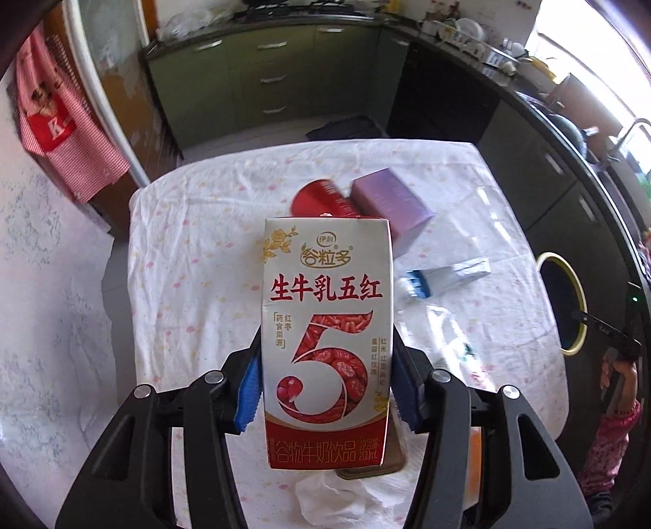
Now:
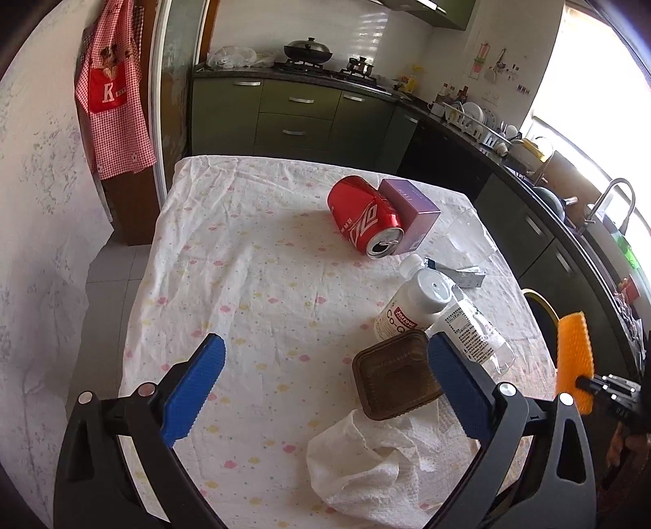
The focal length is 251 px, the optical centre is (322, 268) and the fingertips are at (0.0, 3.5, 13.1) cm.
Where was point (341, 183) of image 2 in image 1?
[304, 193]
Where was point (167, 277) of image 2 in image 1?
[153, 353]
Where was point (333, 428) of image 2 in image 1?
[311, 479]
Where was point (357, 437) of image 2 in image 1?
[329, 490]
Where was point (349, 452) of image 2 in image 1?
[325, 495]
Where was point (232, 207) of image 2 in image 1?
[191, 249]
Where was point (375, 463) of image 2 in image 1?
[345, 503]
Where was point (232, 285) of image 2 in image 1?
[207, 355]
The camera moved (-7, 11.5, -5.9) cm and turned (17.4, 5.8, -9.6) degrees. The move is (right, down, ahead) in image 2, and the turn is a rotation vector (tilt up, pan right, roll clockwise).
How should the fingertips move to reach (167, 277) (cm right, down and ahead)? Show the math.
In image 1: (153, 353)
Lens distortion: too large to triangulate
Depth by eye ≈ 23.1 cm
Right of the camera ≈ -16.6 cm
Down from the camera ≈ 1.0 cm
From the fingertips = (right, down, depth) − fingertips = (-16.6, 1.0, 23.1) − (0.0, 3.5, 13.1) = (-16.6, -2.5, 10.0) cm
Would closing now pinch that exact spot? no
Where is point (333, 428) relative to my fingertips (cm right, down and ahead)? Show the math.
In image 1: (311, 479)
Lens distortion: too large to triangulate
Depth by eye ≈ 16.3 cm
Right of the camera ≈ 0.8 cm
Down from the camera ≈ 12.2 cm
From the fingertips = (right, down, depth) − fingertips = (0.8, 12.2, 16.3) − (0.0, 3.5, 13.1) = (0.8, 8.7, 3.2) cm
Would closing now pinch that exact spot? no
